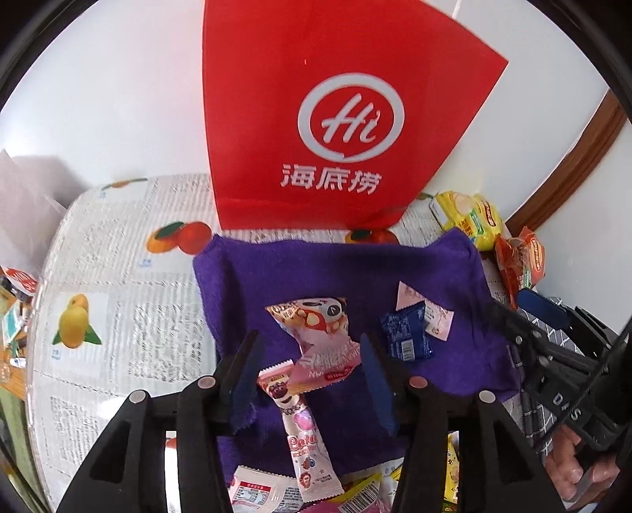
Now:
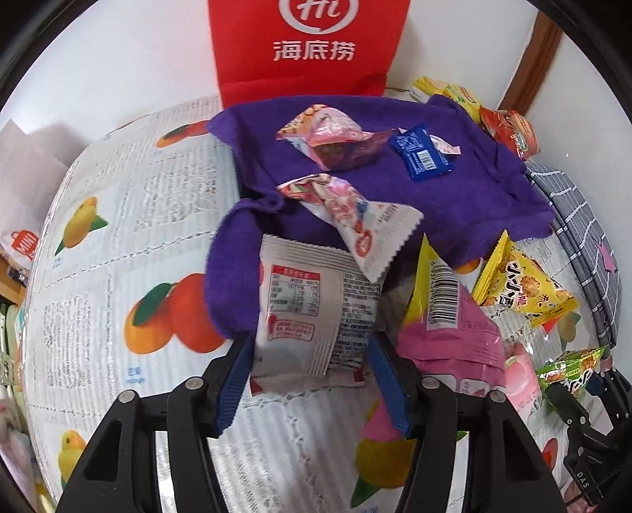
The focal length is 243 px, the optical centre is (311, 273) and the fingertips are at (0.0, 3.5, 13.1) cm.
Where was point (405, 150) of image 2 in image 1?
[391, 339]
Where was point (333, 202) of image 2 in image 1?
[293, 438]
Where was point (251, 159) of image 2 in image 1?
[233, 344]
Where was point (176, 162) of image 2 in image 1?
[164, 293]
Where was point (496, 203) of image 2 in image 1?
[466, 380]
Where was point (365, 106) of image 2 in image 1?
[368, 259]
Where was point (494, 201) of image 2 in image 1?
[465, 379]
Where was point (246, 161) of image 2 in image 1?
[229, 353]
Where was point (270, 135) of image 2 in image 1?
[259, 303]
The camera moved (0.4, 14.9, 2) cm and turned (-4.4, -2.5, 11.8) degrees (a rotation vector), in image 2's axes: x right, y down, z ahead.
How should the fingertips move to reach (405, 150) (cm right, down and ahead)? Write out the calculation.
In image 1: (391, 339)
Lens distortion: too large to triangulate
Depth ≈ 20.3 cm
Right of the camera ≈ 9.3 cm
Down from the camera ≈ -12.1 cm
From the fingertips = (right, down, depth) − fingertips = (9.3, -12.1, 20.3) − (0.0, 3.5, 13.1) = (9.3, -15.6, 7.2) cm
Between the fingers? no
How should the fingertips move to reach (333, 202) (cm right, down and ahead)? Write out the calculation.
In image 1: (293, 438)
Lens distortion: too large to triangulate
Depth ≈ 13.8 cm
Right of the camera ≈ 1.3 cm
Down from the camera ≈ -4.2 cm
From the fingertips = (right, down, depth) − fingertips = (1.3, -4.2, 13.8) − (0.0, 3.5, 13.1) = (1.3, -7.7, 0.7) cm
Between the fingers? no
